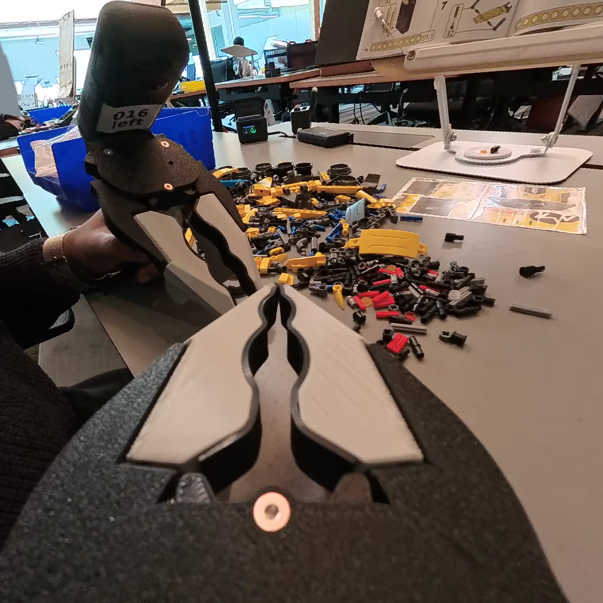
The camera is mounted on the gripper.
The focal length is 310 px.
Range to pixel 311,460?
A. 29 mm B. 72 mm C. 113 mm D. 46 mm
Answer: B
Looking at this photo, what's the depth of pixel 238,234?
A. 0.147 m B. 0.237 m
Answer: B
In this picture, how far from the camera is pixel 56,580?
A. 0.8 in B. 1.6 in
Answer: B
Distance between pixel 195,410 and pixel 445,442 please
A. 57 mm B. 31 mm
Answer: A
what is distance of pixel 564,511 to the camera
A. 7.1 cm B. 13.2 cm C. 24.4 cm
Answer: B
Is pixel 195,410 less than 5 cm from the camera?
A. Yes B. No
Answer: B
